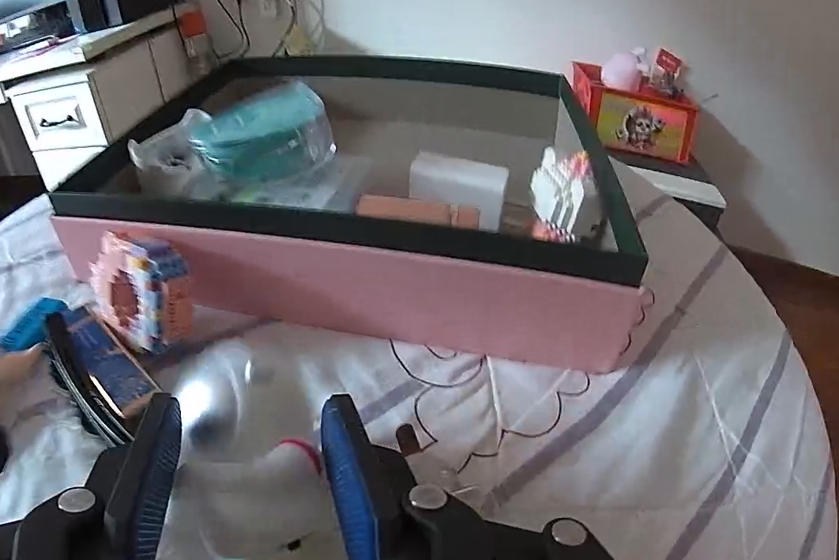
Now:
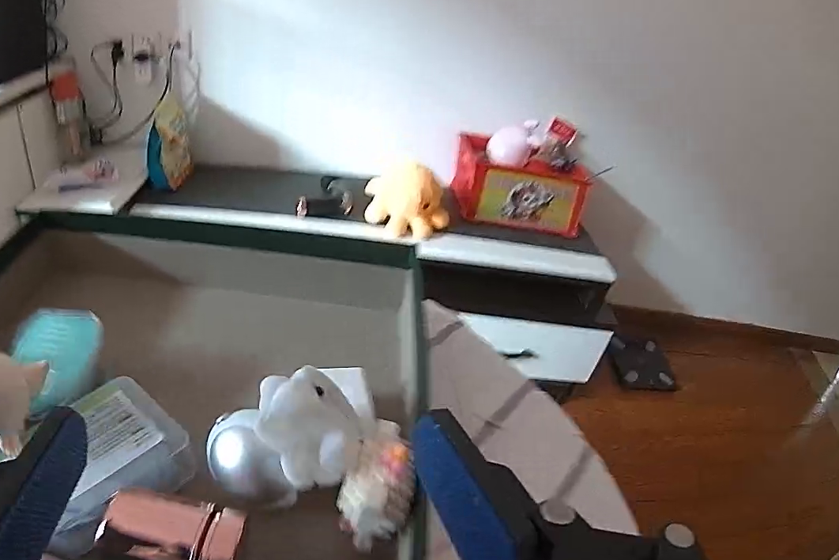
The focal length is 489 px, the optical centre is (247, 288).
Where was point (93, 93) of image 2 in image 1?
[219, 30]
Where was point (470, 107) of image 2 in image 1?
[581, 38]
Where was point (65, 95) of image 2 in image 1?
[193, 32]
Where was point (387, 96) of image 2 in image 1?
[503, 26]
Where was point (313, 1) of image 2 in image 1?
out of view
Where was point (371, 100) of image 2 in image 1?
[489, 30]
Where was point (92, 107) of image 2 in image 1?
[220, 44]
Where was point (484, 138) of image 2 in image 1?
[597, 68]
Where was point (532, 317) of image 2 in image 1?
hidden
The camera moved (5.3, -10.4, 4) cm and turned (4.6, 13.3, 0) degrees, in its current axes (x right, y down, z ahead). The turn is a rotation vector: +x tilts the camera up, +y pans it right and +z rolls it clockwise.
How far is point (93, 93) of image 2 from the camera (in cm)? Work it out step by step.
Same point in image 1: (219, 30)
Lens distortion: too large to triangulate
Depth ≈ 128.7 cm
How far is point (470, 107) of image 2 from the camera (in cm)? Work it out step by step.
Same point in image 1: (581, 38)
Lens distortion: too large to triangulate
Depth ≈ 112.2 cm
